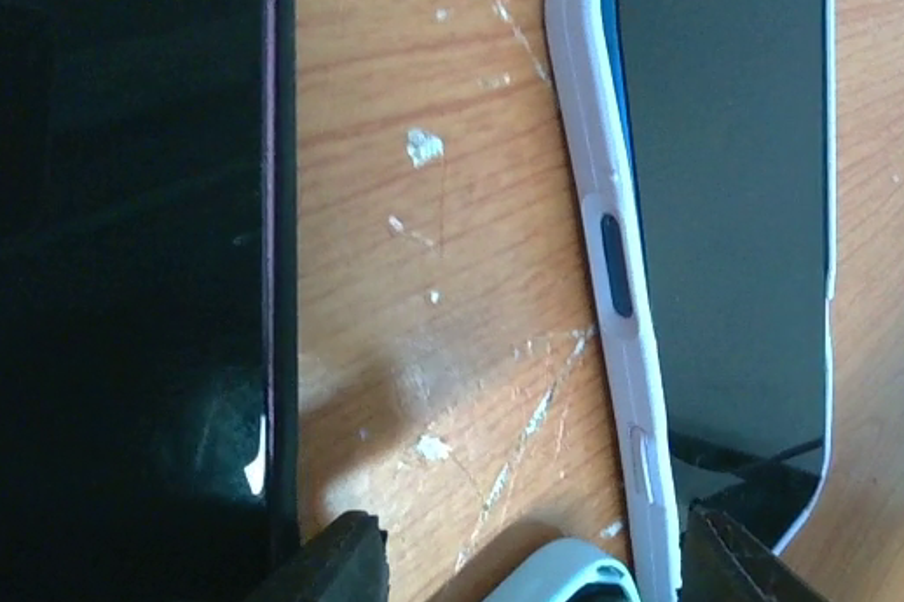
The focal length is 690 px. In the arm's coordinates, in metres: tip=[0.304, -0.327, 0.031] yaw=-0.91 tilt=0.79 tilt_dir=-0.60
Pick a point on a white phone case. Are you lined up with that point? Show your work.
White phone case: pixel (573, 0)
Spot straight below the gripper: (437, 498)
Offset right in the picture ≈ 0.020 m
Offset up in the picture ≈ 0.077 m
Picture right, in the arm's axes = (cos(yaw), sin(yaw)) = (cos(-0.91), sin(-0.91)) = (0.614, -0.790)
Picture up, in the arm's axes = (-sin(yaw), cos(yaw)) = (0.790, 0.614)
Move = offset right × picture right + offset up × picture up = 0.020 × (0.614, -0.790) + 0.077 × (0.790, 0.614) = (0.073, 0.031) m
Target = tip + move = (0.304, -0.327) + (0.073, 0.031) = (0.377, -0.296) m
Length of the move = √(0.073² + 0.031²) = 0.079 m
Lined up (within 0.02 m)? 0.079 ≥ 0.02, so no
